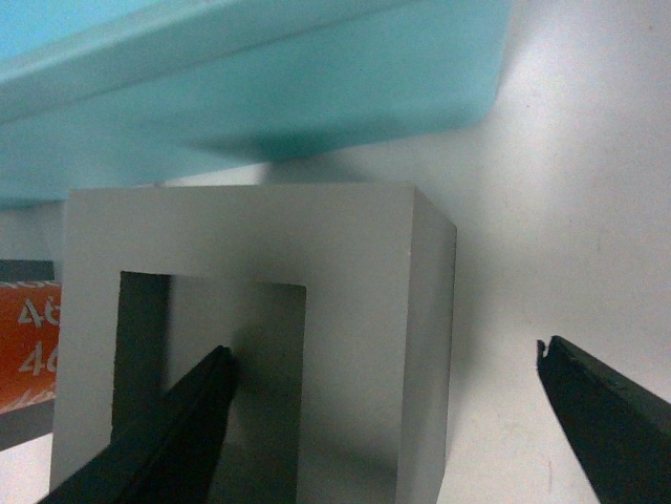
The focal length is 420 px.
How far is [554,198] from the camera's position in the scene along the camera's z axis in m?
0.144

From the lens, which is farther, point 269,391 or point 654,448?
point 269,391

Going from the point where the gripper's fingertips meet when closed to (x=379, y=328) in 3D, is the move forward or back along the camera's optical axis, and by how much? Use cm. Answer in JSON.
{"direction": "back", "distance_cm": 2.0}

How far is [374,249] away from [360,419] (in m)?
0.033

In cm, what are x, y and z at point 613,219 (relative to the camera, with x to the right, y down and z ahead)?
(9.2, -1.2, 13.8)

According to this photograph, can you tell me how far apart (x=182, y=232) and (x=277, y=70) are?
0.045 m

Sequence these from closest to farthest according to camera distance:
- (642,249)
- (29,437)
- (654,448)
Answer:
(654,448) → (642,249) → (29,437)

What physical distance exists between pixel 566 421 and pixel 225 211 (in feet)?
0.292

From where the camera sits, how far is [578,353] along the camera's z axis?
9.0cm

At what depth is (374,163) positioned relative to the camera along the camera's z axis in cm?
16.7

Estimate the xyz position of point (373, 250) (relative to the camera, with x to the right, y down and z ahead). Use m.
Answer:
(0.007, -0.001, 0.082)

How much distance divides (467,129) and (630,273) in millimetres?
74

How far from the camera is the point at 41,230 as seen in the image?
9.53 inches

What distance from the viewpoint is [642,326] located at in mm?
134

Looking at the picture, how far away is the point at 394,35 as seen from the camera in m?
0.086

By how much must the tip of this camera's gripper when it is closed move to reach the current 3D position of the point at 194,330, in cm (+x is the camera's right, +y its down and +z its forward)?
(-4.6, -0.3, 1.3)

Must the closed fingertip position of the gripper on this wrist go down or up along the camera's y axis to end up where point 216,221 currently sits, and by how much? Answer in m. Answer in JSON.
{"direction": "up", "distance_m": 0.031}

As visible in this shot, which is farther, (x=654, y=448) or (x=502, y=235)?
(x=502, y=235)

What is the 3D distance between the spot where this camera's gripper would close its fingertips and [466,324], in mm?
67

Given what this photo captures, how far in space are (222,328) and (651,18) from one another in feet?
0.546

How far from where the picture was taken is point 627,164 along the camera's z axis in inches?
5.38

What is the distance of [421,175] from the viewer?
161 millimetres

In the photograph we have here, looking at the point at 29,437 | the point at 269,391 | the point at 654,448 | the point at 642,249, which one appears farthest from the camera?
the point at 29,437

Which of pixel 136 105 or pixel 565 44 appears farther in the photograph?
pixel 565 44

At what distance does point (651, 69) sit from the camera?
135 millimetres

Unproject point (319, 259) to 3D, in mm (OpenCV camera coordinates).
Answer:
(-3, 1, 86)

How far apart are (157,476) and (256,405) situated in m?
0.039
